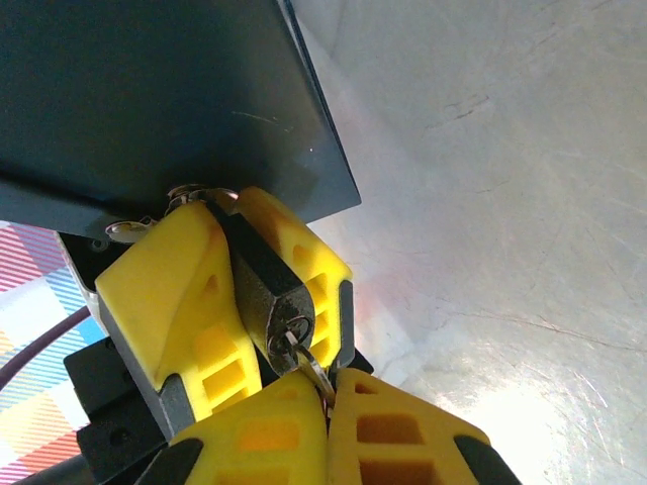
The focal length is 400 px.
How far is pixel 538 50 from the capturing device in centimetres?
9.8

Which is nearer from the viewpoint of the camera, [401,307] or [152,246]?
[152,246]

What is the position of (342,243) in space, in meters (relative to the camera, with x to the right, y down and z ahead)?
(0.018, -0.001, 0.311)

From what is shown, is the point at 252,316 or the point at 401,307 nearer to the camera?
the point at 252,316

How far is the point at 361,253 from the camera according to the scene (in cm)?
28.1

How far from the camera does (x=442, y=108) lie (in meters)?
0.14

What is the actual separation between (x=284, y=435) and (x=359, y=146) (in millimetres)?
167

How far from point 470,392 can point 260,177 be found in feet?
0.57

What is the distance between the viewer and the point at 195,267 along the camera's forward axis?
0.282 ft

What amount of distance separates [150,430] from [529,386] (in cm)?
14.8

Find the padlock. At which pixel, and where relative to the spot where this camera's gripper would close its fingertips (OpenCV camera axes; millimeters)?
(265,288), offset (-12, -26, -11)

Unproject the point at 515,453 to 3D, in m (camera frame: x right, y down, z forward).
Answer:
(0.101, 0.107, 0.201)

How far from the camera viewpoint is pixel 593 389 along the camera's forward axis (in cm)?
13.2

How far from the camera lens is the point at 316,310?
0.11 metres

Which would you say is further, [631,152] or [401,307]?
[401,307]

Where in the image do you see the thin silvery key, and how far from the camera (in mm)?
[308,362], 84 mm

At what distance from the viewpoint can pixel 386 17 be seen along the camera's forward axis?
0.477ft

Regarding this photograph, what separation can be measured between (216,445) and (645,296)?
4.28 inches

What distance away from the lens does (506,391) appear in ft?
0.60
